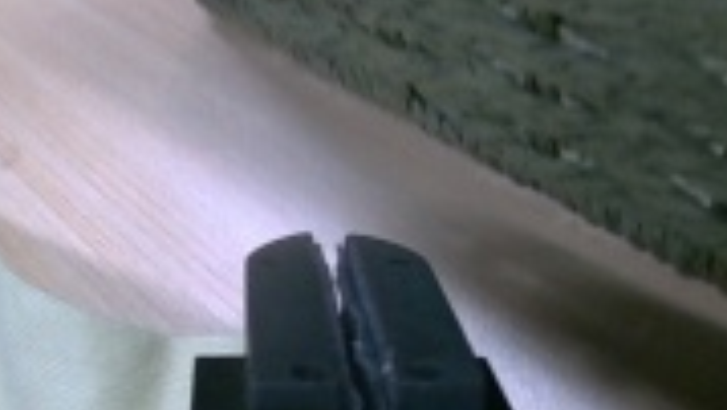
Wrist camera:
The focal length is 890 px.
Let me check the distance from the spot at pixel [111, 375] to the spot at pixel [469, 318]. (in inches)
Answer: About 2.4in.
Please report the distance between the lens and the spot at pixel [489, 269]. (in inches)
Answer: About 5.3in.
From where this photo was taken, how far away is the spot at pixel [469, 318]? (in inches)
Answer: About 5.2in.
